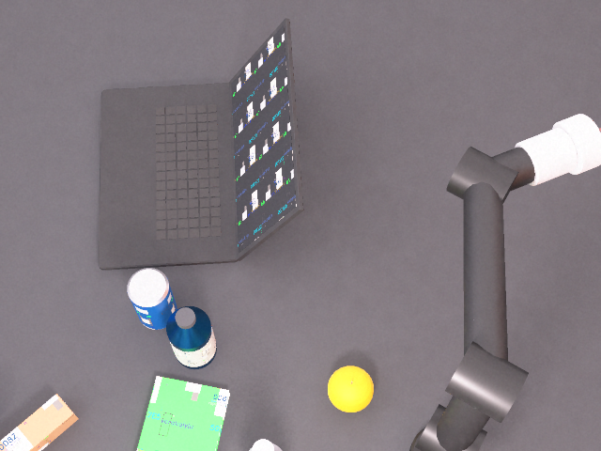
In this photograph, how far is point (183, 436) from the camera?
5.149 ft

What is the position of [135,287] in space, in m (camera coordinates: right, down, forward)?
(-0.259, 0.098, 1.562)

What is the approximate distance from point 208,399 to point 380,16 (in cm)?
81.2

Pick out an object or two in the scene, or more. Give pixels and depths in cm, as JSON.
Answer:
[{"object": "can", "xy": [151, 297], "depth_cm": 155.6}, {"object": "laptop", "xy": [200, 165], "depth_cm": 177.2}]

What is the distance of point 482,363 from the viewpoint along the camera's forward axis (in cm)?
123.3

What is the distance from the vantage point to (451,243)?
1.724 metres

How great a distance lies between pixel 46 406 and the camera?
5.151 feet

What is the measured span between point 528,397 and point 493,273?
0.381 m

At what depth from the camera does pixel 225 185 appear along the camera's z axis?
1.757m

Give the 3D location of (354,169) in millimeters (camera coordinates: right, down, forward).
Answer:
(97, -100, 1783)

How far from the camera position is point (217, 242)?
67.42 inches

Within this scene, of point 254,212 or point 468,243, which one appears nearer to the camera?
point 468,243

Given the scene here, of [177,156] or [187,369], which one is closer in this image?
[187,369]

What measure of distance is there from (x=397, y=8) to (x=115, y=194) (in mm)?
652

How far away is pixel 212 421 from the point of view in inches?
62.17

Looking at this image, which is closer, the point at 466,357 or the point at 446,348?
the point at 466,357

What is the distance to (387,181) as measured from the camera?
5.817ft

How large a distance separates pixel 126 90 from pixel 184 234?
0.314 meters
